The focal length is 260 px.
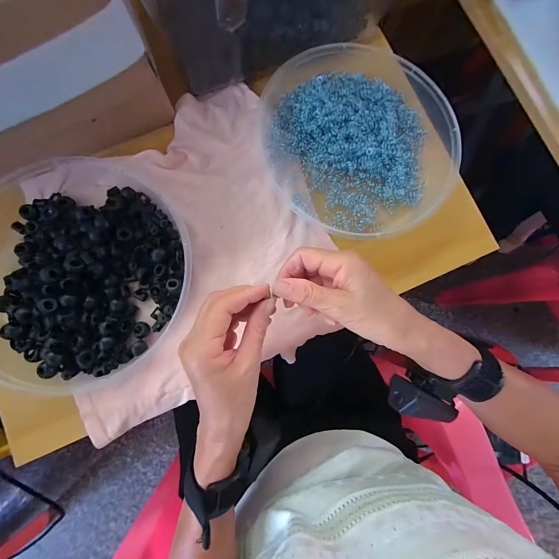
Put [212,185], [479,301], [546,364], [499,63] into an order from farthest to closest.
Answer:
[546,364] → [479,301] → [499,63] → [212,185]

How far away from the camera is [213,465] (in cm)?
21.5

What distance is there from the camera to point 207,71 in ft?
1.03

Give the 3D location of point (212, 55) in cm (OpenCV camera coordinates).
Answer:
(-7.8, -26.4, 30.5)

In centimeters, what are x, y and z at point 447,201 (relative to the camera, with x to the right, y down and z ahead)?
(21.2, -9.8, 32.7)

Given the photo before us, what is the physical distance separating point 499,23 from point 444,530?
2.291 feet

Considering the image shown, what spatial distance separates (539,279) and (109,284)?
820mm

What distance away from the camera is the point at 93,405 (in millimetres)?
277

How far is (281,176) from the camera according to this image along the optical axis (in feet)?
1.03

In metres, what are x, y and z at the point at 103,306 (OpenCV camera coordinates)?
(-0.188, 0.029, 0.278)

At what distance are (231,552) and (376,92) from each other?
520mm

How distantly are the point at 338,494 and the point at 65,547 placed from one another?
0.92m

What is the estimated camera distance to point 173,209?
11.88 inches

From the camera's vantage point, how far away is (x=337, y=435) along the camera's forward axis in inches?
13.71

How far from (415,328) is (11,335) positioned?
1.272 ft

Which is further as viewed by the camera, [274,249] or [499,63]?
[499,63]

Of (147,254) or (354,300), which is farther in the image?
(147,254)

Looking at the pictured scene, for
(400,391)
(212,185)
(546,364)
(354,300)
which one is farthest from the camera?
(546,364)

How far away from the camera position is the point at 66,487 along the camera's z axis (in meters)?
0.72

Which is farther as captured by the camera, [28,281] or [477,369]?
[28,281]

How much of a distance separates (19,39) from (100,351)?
268mm

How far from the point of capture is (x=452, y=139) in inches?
12.03

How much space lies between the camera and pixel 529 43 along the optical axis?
1.417ft
